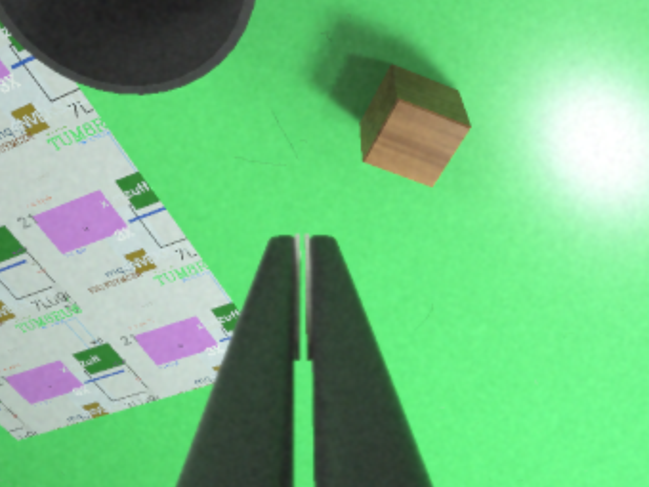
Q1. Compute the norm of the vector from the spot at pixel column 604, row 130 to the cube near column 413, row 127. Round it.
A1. 11cm.

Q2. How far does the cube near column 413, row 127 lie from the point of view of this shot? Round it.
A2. 28cm.

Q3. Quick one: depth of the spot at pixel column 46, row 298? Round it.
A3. 40cm.

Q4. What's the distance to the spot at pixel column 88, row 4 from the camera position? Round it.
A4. 21cm.

